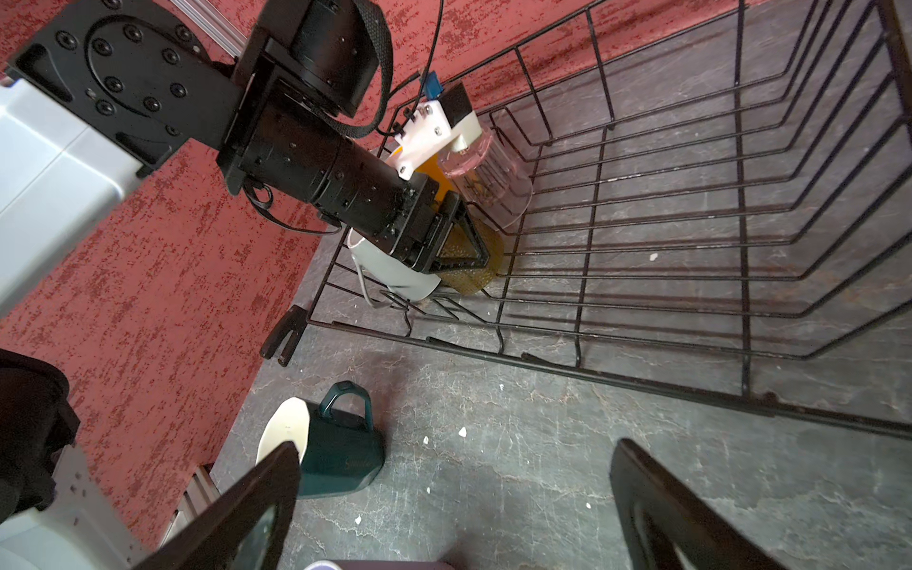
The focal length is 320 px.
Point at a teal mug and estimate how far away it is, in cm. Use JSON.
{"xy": [337, 440], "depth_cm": 31.7}
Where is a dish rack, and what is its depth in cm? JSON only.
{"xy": [710, 236], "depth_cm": 27.0}
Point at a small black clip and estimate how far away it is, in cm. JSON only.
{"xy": [292, 323], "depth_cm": 59.3}
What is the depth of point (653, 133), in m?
0.343
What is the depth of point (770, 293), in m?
0.231
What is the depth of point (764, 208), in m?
0.255
